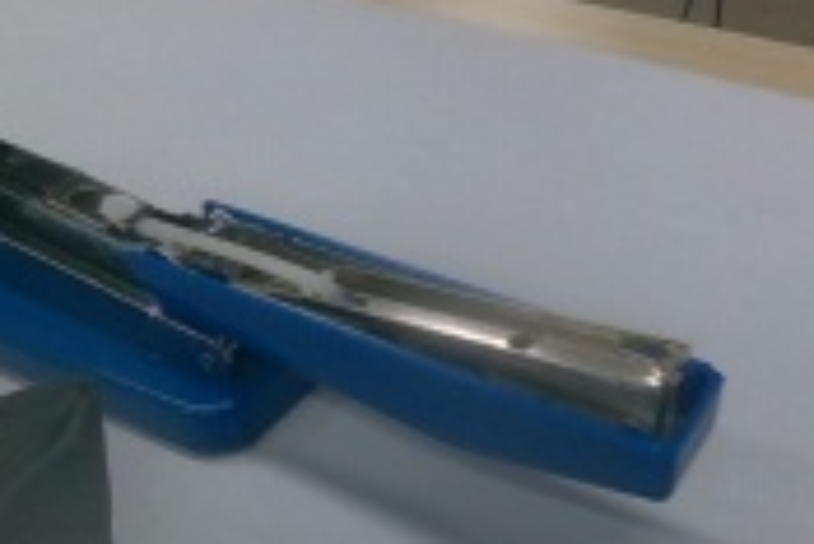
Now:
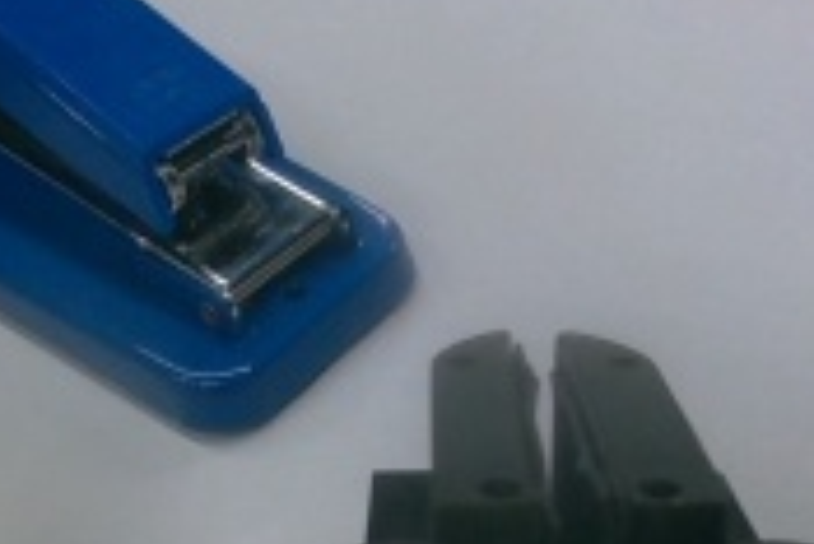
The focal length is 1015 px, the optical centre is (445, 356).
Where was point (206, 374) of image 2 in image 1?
[203, 407]
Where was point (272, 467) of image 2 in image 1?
[255, 473]
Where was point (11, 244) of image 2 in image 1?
[36, 325]
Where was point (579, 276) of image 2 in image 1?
hidden
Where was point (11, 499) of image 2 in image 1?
hidden
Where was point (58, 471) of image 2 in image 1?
hidden
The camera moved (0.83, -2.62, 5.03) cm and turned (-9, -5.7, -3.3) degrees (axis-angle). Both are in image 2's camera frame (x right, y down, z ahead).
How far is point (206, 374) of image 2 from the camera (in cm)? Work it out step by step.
Match in image 1: (203, 407)
Lens distortion: small
Corrected for the turn = (203, 407) rotated by (9, 5.7, 3.3) degrees = (309, 237)
Disparity in y = 237 - 374 = -137 px
Pixels from centre = 237 - 356 = -119 px
Depth = (focal length · move down - pixels from centre · move ahead) / disparity = (1015 · (-2.62) - (-119) · 5.03) / (-137) = (-2659.3 - (-598.57)) / (-137) = -2060.73 / (-137) = 15.0 cm
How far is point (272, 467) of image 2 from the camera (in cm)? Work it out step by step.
Match in image 1: (255, 473)
Lens distortion: small
Corrected for the turn = (255, 473) rotated by (9, 5.7, 3.3) degrees = (357, 304)
Disparity in y = 304 - 467 = -163 px
Pixels from centre = 304 - 356 = -52 px
Depth = (focal length · move down - pixels from centre · move ahead) / disparity = (1015 · (-2.62) - (-52) · 5.03) / (-163) = (-2659.3 - (-261.56)) / (-163) = -2397.74 / (-163) = 14.7 cm
